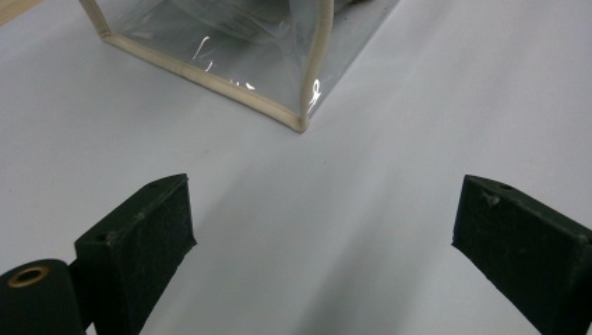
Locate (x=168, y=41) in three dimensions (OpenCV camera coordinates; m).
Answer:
(-0.113, -0.112, 0.265)

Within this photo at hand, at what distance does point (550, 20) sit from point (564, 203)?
0.18 m

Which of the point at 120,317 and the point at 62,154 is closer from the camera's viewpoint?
the point at 120,317

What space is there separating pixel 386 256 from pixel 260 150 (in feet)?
0.35

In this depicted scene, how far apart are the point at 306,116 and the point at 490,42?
175 millimetres

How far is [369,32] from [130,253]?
26.1 centimetres

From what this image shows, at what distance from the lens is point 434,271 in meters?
0.17

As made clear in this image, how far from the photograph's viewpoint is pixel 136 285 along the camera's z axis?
68mm

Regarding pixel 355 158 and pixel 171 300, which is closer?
pixel 171 300

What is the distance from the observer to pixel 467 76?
0.24 m

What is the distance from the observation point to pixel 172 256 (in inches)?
3.30

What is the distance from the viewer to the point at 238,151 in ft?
0.69

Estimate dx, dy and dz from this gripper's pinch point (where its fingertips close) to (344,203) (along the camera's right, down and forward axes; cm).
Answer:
(2.1, 1.5, 7.7)

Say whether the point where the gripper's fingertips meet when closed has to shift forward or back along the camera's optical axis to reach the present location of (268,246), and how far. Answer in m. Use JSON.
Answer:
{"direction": "forward", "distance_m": 0.066}

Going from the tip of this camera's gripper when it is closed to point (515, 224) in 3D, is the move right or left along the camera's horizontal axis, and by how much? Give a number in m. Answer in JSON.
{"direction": "right", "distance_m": 0.039}

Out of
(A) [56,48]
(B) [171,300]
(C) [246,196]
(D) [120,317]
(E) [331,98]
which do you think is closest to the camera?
(D) [120,317]

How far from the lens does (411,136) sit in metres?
0.21

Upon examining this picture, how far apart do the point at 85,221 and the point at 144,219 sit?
156mm

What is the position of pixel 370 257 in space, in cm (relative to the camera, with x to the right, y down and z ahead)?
(4.3, 5.2, 17.4)

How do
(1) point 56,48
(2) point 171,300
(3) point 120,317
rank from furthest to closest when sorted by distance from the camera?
(1) point 56,48 → (2) point 171,300 → (3) point 120,317

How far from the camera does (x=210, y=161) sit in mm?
208

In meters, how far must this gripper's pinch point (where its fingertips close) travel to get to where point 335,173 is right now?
0.09

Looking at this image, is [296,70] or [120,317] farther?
[296,70]

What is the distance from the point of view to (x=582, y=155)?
0.652ft

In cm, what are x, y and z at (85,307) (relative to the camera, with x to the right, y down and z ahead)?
(-4.4, 3.0, 6.3)

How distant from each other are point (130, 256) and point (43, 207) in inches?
7.20

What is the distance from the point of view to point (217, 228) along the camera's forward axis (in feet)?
0.61
